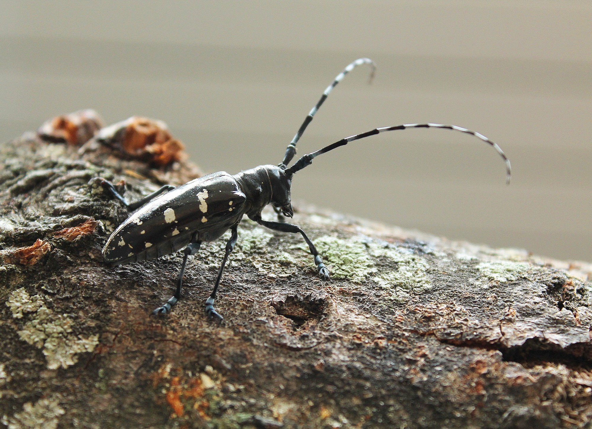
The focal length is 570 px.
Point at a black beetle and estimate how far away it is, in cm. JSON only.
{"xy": [226, 206], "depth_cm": 7.5}
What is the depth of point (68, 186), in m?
0.079
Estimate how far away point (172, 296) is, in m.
0.068
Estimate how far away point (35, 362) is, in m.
0.061
